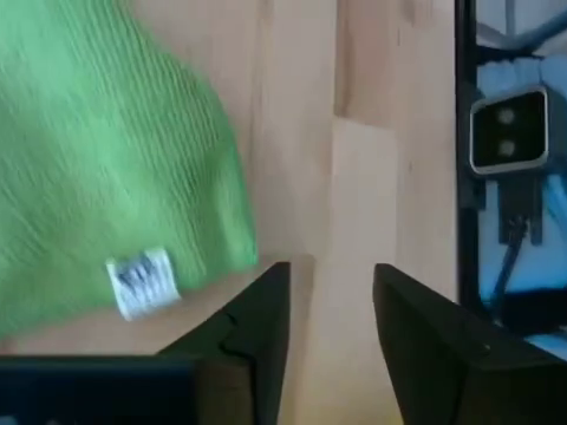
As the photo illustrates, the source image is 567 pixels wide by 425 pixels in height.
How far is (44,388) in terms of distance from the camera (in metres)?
0.036

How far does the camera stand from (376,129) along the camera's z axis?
0.180 m

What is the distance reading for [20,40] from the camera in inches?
4.42

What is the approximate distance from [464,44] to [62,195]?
0.216 m

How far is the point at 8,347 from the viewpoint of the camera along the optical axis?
11.2 centimetres

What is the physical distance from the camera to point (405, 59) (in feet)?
0.630

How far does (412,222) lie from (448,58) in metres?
0.096

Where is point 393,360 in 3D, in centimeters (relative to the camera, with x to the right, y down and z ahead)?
(2.6, 3.5, 8.7)

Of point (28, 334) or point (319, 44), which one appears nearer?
point (28, 334)

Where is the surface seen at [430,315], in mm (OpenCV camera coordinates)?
(28, 20, 71)

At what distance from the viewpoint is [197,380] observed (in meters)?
0.035

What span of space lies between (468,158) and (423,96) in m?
0.045

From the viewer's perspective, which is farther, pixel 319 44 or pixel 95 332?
pixel 319 44

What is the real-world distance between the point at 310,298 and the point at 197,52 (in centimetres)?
10.5

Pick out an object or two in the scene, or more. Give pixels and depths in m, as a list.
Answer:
- white label [142,283]: 0.122 m

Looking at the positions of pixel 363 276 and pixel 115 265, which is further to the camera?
pixel 363 276

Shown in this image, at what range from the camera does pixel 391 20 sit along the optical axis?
0.189m

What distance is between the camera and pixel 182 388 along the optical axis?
0.115ft
